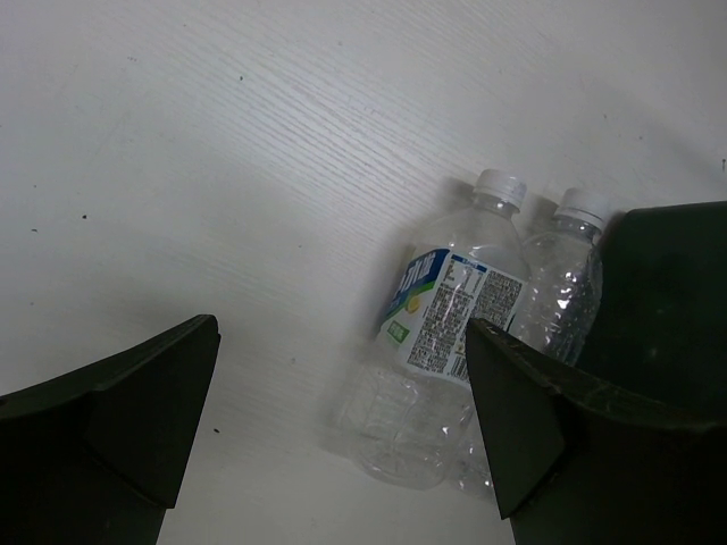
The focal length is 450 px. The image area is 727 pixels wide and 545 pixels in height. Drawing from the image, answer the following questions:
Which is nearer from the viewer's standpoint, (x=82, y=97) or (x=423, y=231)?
(x=82, y=97)

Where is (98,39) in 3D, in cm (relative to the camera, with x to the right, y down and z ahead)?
(-14.0, -13.0, 24.1)

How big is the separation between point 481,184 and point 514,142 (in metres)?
0.066

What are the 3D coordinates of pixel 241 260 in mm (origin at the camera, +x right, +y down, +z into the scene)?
(-70, -10, 277)

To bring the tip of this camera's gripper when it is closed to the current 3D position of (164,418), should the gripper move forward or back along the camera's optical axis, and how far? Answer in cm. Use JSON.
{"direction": "back", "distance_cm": 4.0}

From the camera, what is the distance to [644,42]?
0.328 metres

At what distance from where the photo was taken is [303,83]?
271 millimetres

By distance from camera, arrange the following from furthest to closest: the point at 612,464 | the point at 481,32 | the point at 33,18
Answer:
the point at 481,32 → the point at 33,18 → the point at 612,464

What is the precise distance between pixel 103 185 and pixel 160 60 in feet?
0.255

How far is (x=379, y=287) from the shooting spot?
0.992 ft

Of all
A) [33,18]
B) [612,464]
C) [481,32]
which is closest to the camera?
[612,464]

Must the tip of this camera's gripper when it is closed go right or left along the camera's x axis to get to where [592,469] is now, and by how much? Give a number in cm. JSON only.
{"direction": "right", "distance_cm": 4.3}

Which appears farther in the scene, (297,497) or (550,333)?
(297,497)

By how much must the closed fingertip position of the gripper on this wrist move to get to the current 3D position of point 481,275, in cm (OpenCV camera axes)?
(7.5, -1.8, 9.8)

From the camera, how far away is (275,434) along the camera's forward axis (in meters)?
0.299

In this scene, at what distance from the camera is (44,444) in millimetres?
69

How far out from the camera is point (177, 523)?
0.953 feet

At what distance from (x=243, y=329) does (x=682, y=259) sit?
27.8 cm

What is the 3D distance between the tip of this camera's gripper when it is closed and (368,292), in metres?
0.152

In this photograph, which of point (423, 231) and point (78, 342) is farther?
point (423, 231)

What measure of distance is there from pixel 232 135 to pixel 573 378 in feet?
0.771

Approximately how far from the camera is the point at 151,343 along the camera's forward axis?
0.116m

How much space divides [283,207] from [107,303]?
0.119 m

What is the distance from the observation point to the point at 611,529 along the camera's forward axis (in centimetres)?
6.9

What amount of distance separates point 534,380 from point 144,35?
269mm

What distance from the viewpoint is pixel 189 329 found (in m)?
0.128

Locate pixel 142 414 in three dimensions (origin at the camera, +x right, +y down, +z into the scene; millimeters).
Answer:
(-48, 31, 99)
